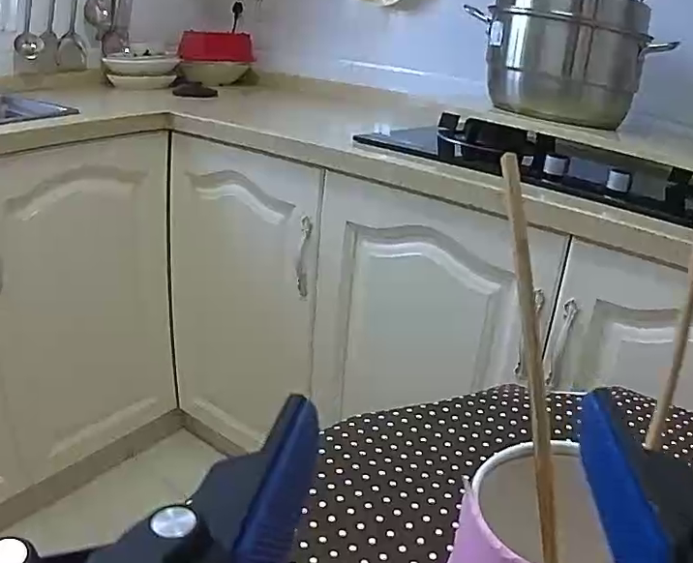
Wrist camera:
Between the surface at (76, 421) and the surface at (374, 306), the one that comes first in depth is the surface at (374, 306).
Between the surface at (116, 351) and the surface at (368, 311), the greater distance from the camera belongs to the surface at (116, 351).
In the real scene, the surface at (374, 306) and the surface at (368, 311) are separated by 1.8 cm, point to point.
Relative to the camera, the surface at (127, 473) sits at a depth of 122.4 cm.
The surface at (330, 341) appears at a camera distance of 101.0 cm.
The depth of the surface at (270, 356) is 111.8 cm.
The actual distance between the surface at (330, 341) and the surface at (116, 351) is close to 48.4 cm.
